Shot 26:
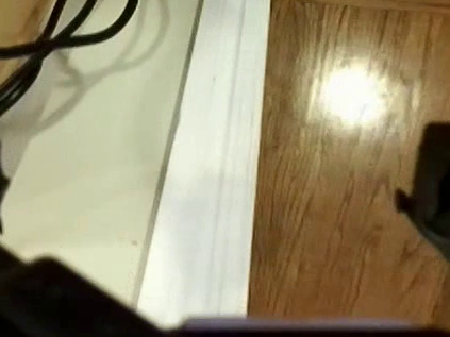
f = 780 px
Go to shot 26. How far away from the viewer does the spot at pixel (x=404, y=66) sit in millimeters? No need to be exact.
1574 mm
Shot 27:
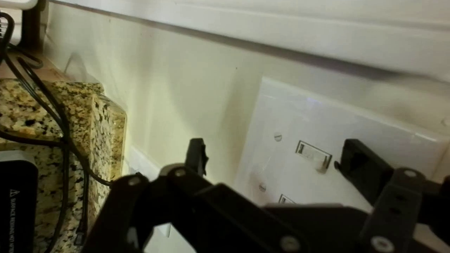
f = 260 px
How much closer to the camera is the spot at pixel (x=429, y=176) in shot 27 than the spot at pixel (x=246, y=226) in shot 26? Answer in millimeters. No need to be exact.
480 mm
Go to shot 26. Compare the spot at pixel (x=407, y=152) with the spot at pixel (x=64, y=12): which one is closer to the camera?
The spot at pixel (x=64, y=12)
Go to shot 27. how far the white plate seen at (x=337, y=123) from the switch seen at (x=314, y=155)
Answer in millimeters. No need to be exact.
28 mm
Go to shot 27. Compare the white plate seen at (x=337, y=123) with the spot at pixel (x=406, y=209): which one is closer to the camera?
The spot at pixel (x=406, y=209)
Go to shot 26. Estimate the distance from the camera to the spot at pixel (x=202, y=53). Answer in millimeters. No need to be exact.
797 mm
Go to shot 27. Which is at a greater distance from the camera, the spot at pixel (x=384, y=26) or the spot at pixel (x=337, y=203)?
The spot at pixel (x=337, y=203)
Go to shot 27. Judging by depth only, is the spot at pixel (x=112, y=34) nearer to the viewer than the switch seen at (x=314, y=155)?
No
